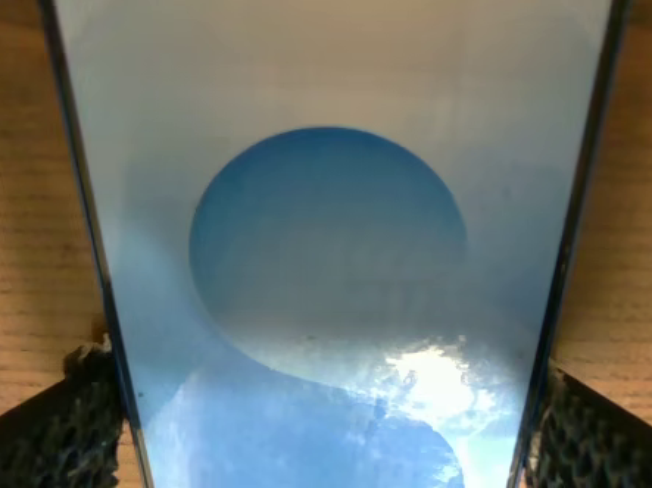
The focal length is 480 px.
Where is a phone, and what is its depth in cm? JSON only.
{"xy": [334, 110], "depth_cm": 6.4}
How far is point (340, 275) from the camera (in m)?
0.074
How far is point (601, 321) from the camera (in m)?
0.089
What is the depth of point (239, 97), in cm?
6.4
